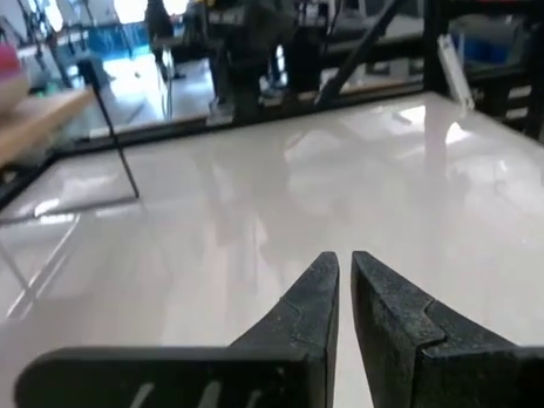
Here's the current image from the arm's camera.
distance from camera to pixel (265,25) in inches? Roughly is fine.
Approximately 20 inches.

What's the z-distance of pixel (259,65) from the camera in inches? Roughly is fine.
The depth is 27 inches.

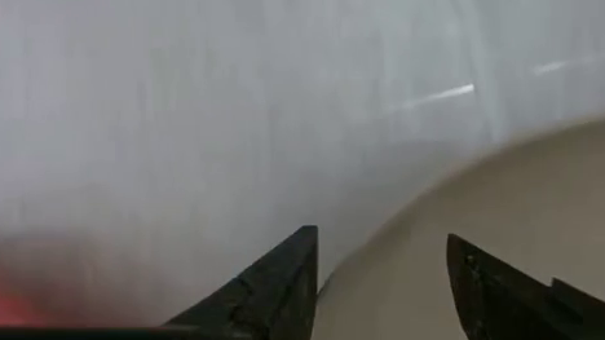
distance from camera to pixel (155,216) in inches? Roughly is fine.
Approximately 6 inches.

What's the z-distance of pixel (376,313) from the camera in inches? Roughly is fine.
The depth is 5 inches.

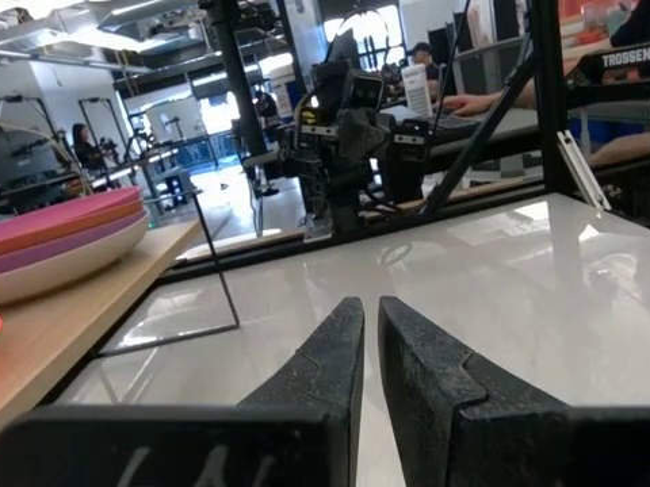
distance from camera to pixel (11,54) in inches? Roughly is fine.
Approximately 173 inches.

What's the z-distance of pixel (58,75) from the camera in inches? Roughly is fine.
The depth is 184 inches.

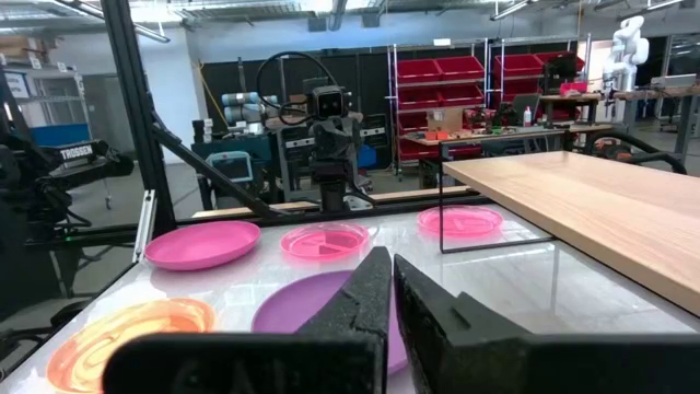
distance from camera to pixel (539,192) in inches? Roughly is fine.
Approximately 13 inches.

What's the z-distance of pixel (609,126) from the camera in inches? Roughly is fine.
The depth is 120 inches.

